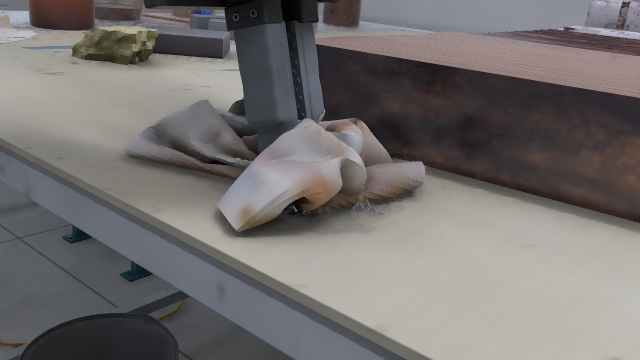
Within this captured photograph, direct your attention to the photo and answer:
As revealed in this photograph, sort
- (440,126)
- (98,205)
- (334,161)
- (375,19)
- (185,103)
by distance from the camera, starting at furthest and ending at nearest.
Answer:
(375,19), (185,103), (440,126), (98,205), (334,161)

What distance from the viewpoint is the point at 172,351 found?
3.830 ft

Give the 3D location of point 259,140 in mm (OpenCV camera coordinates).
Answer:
(-29, -19, 291)

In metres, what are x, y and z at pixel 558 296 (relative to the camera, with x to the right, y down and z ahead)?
(0.086, 0.042, 0.218)

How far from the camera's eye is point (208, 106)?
0.32m

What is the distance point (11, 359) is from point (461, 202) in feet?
3.82

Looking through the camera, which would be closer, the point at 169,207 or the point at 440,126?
the point at 169,207

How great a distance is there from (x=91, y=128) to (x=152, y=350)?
956 millimetres

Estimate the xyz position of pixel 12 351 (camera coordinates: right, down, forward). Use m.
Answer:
(-0.613, 0.342, 1.208)

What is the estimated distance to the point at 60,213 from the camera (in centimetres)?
31.4

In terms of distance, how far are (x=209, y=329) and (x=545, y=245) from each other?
1.52m

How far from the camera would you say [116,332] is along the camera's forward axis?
1240mm

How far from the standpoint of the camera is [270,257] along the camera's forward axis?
8.94 inches

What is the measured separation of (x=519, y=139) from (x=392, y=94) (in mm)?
80

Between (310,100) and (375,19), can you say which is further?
(375,19)

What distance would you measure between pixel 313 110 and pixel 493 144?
4.20 inches

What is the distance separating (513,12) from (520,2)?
26 mm

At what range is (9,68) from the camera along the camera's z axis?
0.54m

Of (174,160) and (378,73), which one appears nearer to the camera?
(174,160)

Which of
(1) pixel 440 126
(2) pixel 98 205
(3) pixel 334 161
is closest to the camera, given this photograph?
(3) pixel 334 161

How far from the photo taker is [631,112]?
0.951 ft

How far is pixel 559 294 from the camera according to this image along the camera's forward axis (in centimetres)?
21.9

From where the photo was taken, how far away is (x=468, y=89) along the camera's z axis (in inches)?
13.16
